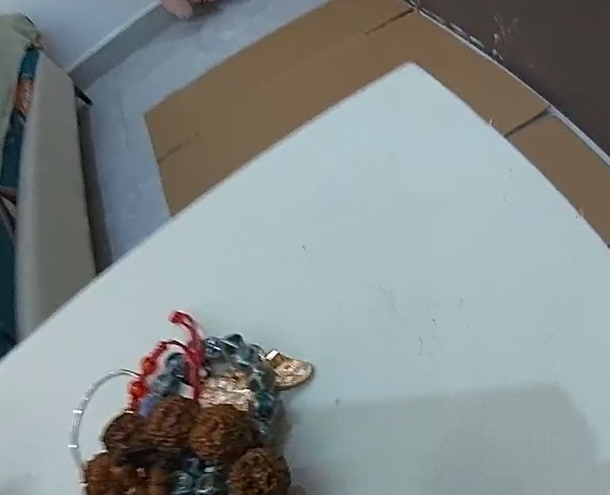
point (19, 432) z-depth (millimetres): 218
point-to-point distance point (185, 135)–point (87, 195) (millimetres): 268
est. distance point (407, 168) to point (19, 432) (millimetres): 227
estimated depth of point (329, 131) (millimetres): 227
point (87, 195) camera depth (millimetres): 1108
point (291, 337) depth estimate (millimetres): 180
